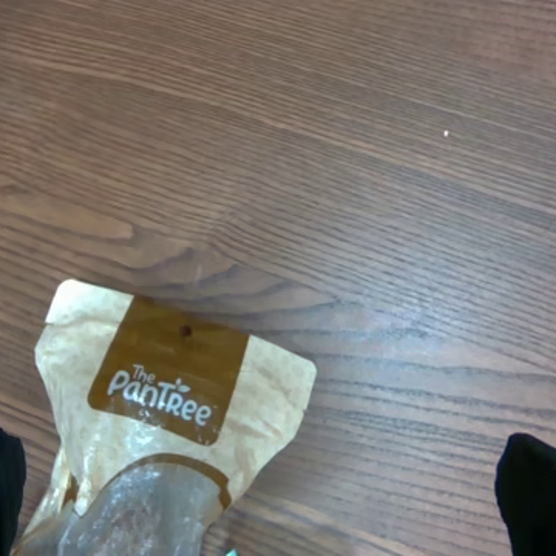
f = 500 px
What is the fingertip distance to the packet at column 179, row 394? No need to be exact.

0.16 m

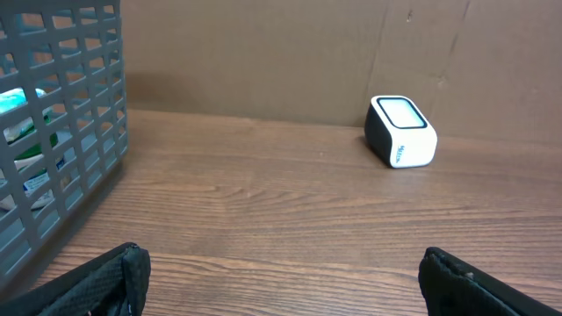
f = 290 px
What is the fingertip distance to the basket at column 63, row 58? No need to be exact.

0.26 m

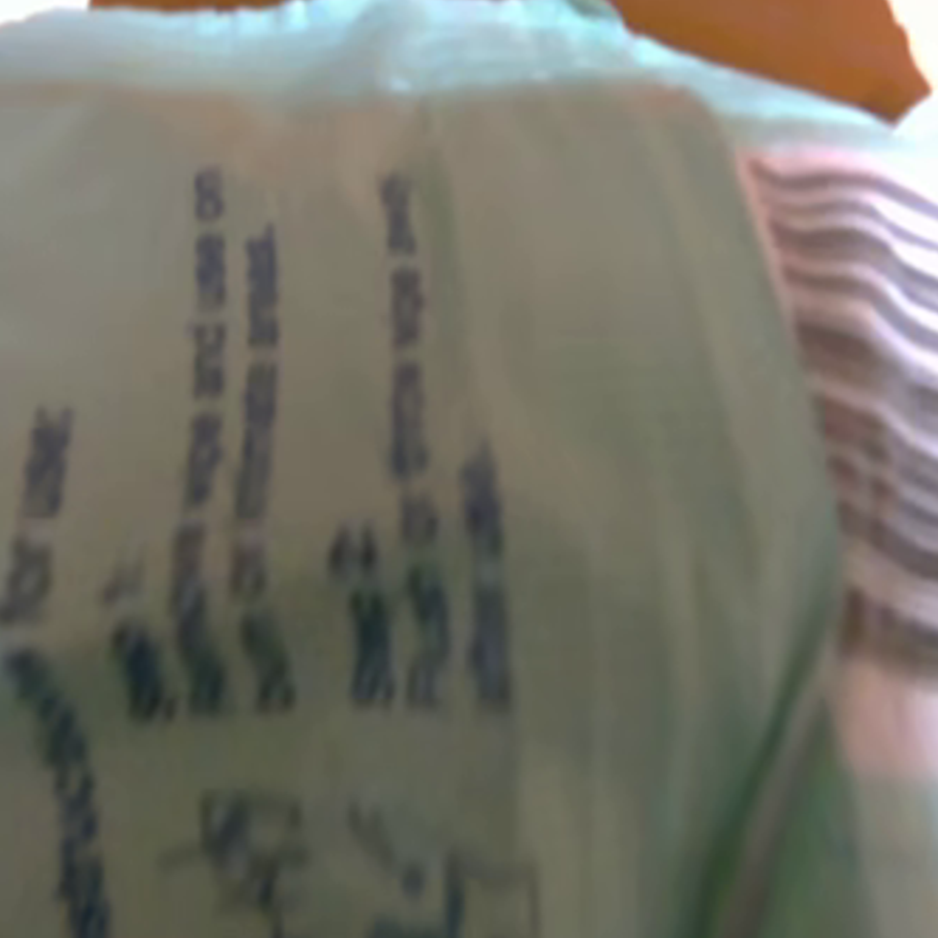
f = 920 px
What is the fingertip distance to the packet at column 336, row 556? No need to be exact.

0.04 m

